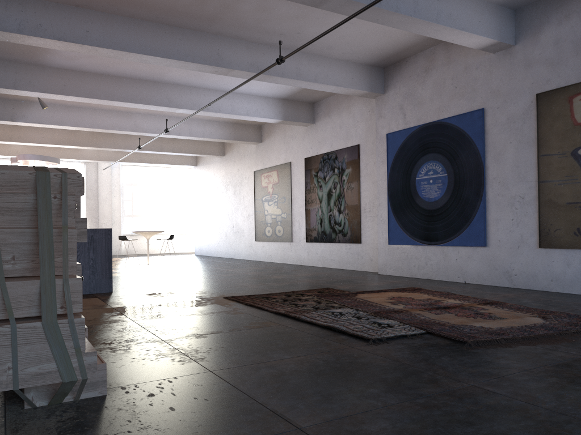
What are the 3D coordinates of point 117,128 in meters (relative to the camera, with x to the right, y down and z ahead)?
(-4.87, -2.50, 12.59)

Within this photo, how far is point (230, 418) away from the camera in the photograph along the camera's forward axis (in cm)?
236

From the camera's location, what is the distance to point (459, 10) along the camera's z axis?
657 cm

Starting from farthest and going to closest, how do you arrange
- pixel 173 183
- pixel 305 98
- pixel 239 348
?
1. pixel 173 183
2. pixel 305 98
3. pixel 239 348

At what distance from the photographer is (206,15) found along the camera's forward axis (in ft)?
23.4

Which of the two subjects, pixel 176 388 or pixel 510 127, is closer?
pixel 176 388

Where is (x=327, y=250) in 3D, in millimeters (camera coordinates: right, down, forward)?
(370, 520, 11772)

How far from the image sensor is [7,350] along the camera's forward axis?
2.29m

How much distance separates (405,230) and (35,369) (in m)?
7.45

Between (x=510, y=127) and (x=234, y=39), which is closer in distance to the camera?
(x=510, y=127)

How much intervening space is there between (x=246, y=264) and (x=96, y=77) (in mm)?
5822

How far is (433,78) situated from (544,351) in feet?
19.9

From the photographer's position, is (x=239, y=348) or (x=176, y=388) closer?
(x=176, y=388)

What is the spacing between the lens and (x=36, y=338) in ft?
7.73

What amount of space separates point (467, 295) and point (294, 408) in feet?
14.9

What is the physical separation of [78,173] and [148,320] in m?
2.60

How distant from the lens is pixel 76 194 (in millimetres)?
2760

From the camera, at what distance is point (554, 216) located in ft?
21.9

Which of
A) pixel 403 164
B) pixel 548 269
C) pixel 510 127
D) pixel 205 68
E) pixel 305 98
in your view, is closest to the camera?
pixel 548 269

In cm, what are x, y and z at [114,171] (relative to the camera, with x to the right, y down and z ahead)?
(-807, -234, 2058)

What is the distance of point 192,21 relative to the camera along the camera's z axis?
7.36 metres

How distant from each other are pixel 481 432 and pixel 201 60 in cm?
700

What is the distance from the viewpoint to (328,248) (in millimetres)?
11726
